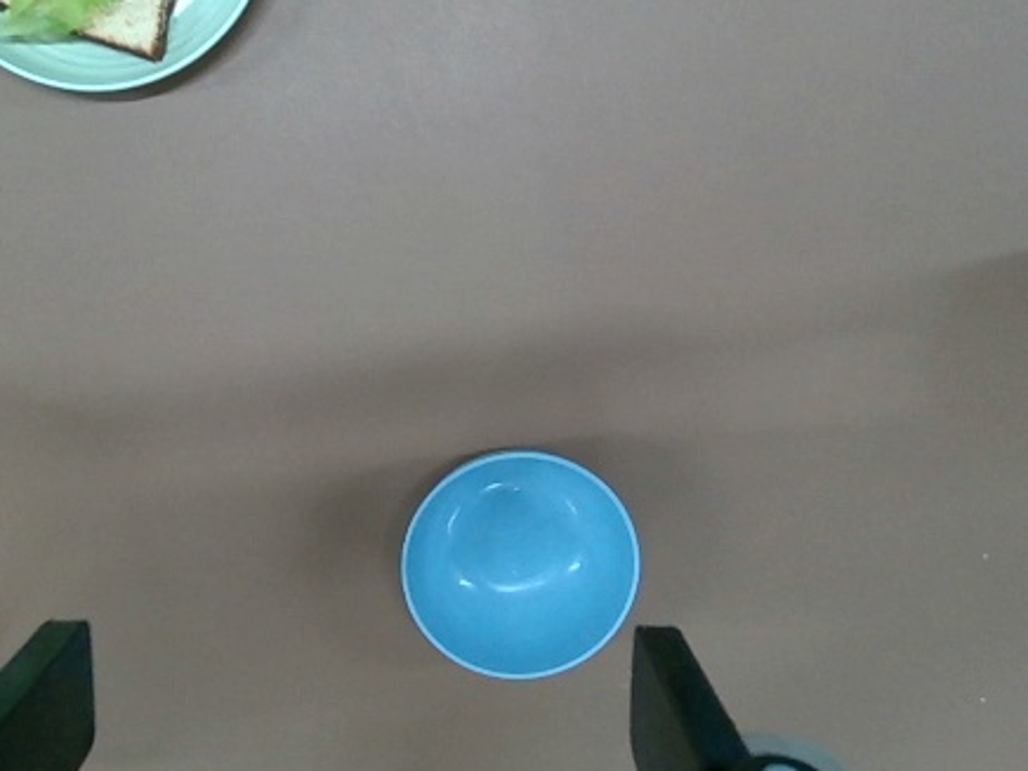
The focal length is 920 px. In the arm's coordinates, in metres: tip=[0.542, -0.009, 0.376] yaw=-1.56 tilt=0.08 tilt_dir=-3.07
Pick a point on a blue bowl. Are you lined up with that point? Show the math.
Blue bowl: at (519, 555)
Spot straight below the gripper: (404, 298)
Error right in the picture ≈ 0.067 m
Error up in the picture ≈ -0.160 m
Picture right, in the arm's axes = (cos(yaw), sin(yaw)) = (cos(-1.56), sin(-1.56)) = (0.011, -1.000)
Picture up, in the arm's axes = (-sin(yaw), cos(yaw)) = (1.000, 0.011)
Move = error right × picture right + error up × picture up = 0.067 × (0.011, -1.000) + (-0.160) × (1.000, 0.011) = (-0.159, -0.069) m
Goal = tip + move = (0.542, -0.009) + (-0.159, -0.069) = (0.383, -0.078) m
Length of the move = √((-0.159)² + (-0.069)²) = 0.173 m
Lined up (within 0.02 m)? 0.173 ≥ 0.02, so no
